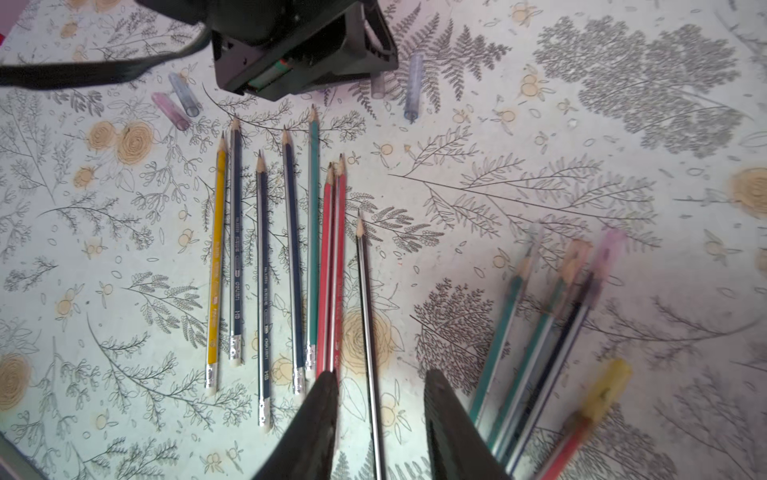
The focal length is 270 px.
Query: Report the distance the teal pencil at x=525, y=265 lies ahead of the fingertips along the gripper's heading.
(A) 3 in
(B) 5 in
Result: (A) 3 in
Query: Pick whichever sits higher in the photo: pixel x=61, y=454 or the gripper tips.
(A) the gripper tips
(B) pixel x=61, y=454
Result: (A) the gripper tips
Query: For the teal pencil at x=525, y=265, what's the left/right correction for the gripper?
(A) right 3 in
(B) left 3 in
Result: (A) right 3 in
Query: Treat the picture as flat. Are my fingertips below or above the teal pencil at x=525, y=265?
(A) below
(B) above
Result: (A) below
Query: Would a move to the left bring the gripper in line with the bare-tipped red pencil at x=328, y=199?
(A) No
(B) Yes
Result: (B) Yes
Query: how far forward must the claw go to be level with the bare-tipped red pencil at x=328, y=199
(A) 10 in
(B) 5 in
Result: (B) 5 in
